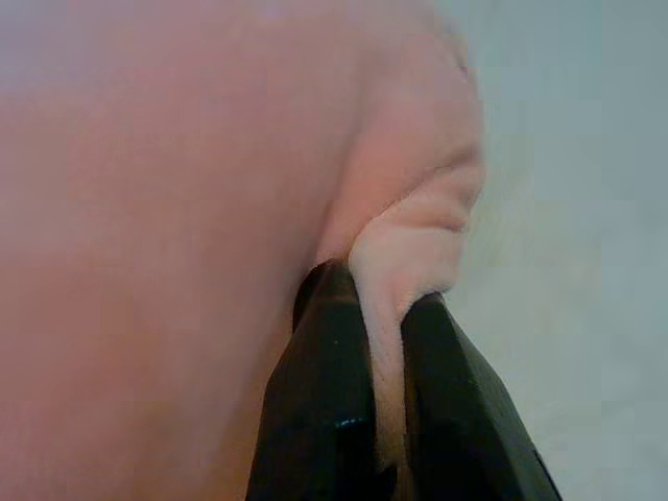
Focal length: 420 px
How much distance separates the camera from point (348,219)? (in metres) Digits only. 0.094
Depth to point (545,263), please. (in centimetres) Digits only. 28.6
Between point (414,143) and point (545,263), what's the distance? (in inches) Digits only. 8.8
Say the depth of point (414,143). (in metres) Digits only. 0.104
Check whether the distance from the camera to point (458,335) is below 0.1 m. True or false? True.
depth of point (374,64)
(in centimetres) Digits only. 10.1
